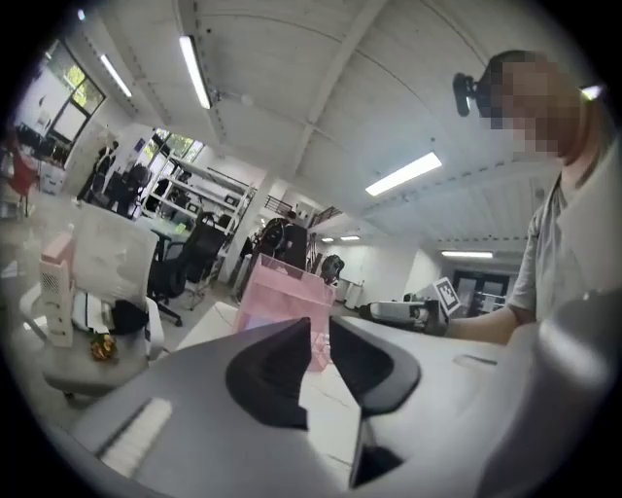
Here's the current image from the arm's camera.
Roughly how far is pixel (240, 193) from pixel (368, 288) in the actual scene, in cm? 403.0 cm
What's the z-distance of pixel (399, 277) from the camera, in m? 3.201 m
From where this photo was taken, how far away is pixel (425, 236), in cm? 316.1 cm
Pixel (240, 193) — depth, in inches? 109.6 in
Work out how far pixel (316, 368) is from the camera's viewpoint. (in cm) 40.0 cm
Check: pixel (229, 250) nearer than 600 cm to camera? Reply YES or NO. YES
